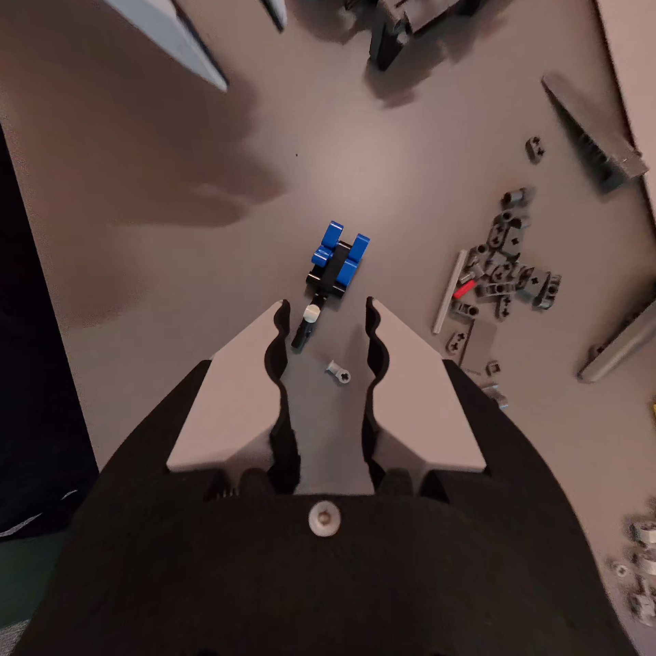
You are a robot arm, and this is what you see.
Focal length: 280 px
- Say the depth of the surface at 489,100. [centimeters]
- 17.8 cm
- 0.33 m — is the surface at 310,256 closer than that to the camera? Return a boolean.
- True
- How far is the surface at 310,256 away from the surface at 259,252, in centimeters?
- 3.3 cm
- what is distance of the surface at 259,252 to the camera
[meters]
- 0.176 m
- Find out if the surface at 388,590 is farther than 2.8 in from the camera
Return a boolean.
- False
